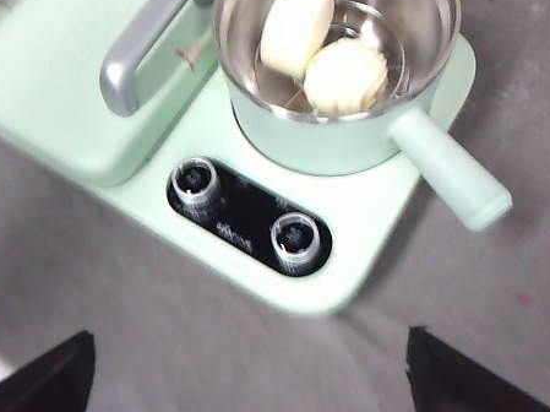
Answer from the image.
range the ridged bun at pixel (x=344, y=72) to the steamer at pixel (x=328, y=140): 5 centimetres
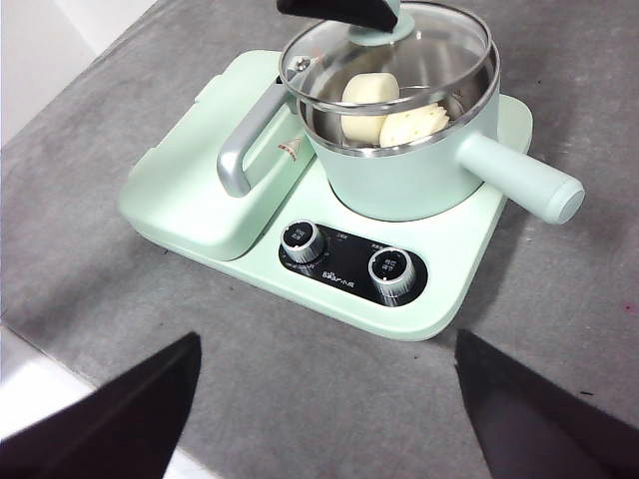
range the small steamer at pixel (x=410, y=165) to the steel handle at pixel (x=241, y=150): 15 centimetres
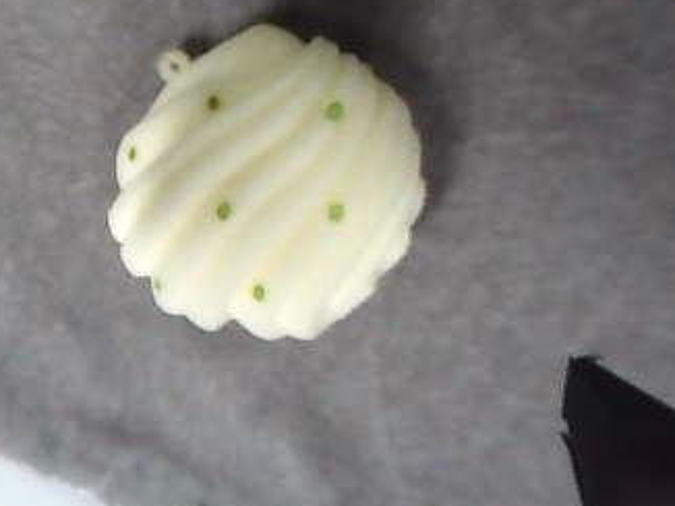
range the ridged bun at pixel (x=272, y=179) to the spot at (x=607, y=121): 7 centimetres
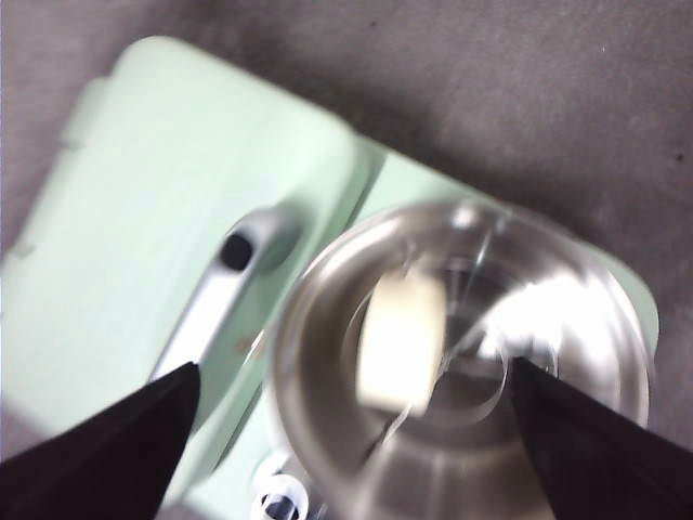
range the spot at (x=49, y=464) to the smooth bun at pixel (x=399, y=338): 15 centimetres
